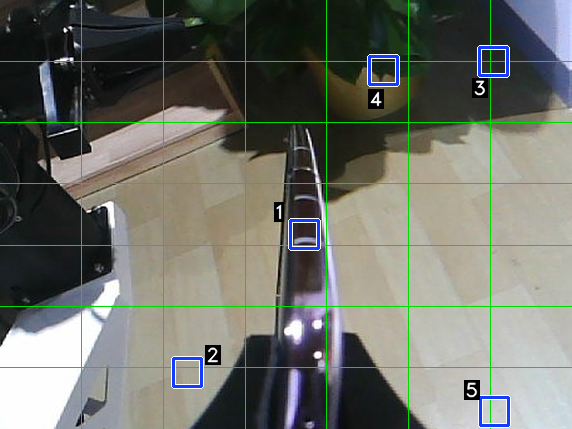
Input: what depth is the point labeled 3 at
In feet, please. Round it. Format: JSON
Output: {"result_ft": 5}
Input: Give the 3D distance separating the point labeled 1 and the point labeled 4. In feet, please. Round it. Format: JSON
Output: {"result_ft": 4}
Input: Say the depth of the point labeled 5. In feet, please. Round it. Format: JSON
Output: {"result_ft": 4}
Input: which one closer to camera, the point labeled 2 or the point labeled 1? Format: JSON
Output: {"result": "point labeled 1"}
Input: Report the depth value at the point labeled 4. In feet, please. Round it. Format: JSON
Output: {"result_ft": 4}
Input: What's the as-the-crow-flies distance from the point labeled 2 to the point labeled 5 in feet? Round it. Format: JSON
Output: {"result_ft": 2}
